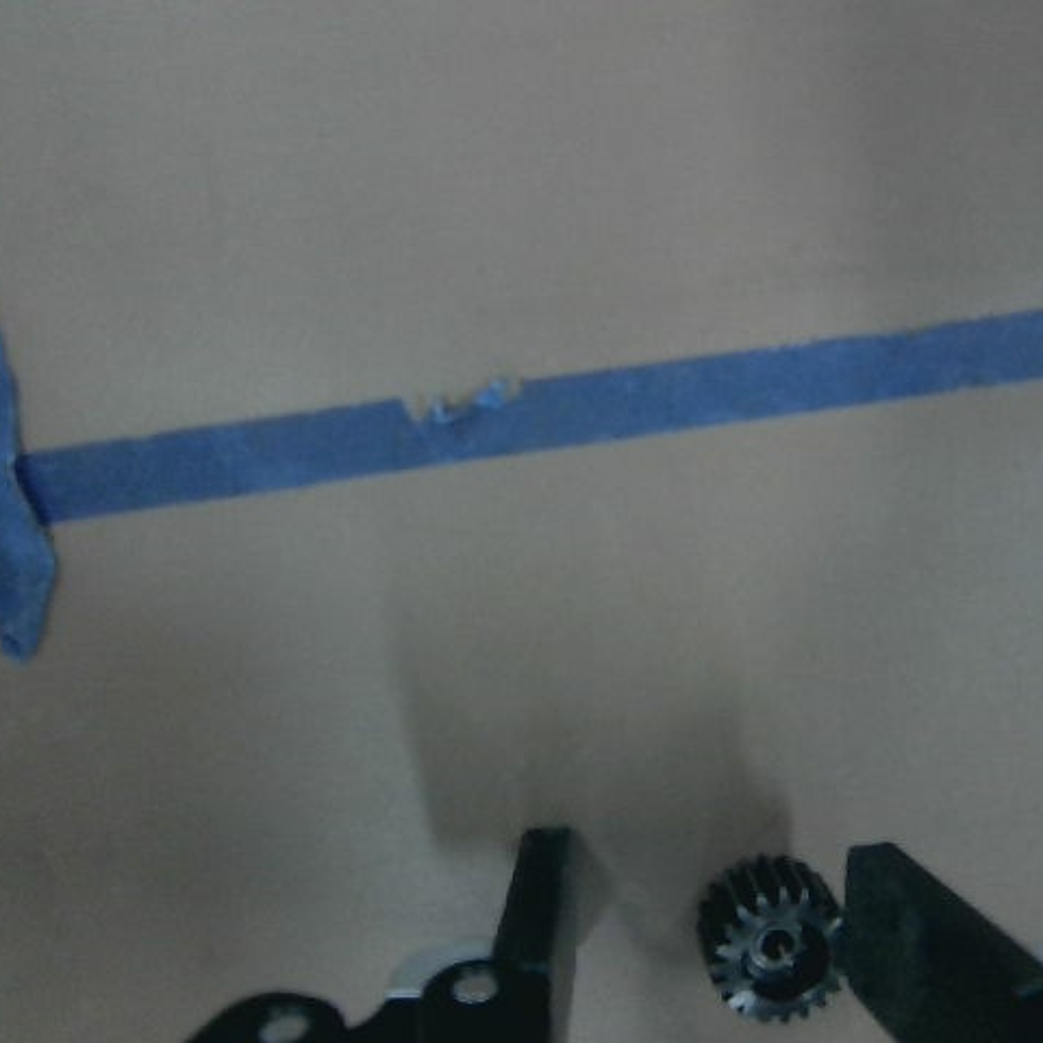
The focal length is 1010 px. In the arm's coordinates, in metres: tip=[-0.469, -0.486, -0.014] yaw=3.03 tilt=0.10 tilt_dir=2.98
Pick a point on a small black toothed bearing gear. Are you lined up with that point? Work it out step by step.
Small black toothed bearing gear: pixel (770, 952)
Spot straight below the gripper: (712, 886)
Gap right in the image ≈ 0.008 m
Gap up in the image ≈ -0.005 m
Image right, in the arm's axes = (cos(yaw), sin(yaw)) = (cos(3.03), sin(3.03)) = (-0.994, 0.111)
Image up, in the arm's axes = (-sin(yaw), cos(yaw)) = (-0.111, -0.994)
Move = gap right × image right + gap up × image up = 0.008 × (-0.994, 0.111) + (-0.005) × (-0.111, -0.994) = (-0.007, 0.006) m
Target = tip + move = (-0.469, -0.486) + (-0.007, 0.006) = (-0.476, -0.480) m
Length of the move = √((-0.007)² + 0.006²) = 0.009 m
Lined up (within 0.02 m)? 0.009 < 0.02, so yes
